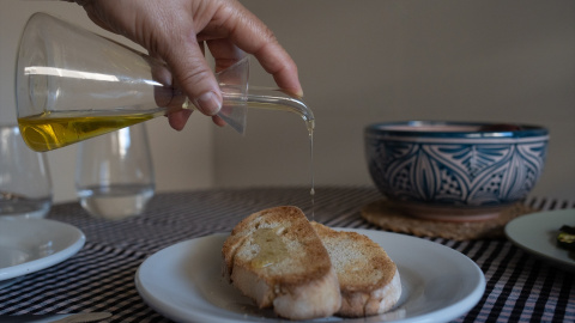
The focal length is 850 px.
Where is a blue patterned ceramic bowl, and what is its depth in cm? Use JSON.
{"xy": [455, 166], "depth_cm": 80.6}
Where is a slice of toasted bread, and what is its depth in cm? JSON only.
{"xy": [282, 264], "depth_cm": 57.1}
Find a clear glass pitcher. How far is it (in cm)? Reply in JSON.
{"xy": [112, 87], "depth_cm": 67.2}
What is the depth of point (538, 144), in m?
0.82
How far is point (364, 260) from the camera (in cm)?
60.6
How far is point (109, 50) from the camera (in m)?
0.68
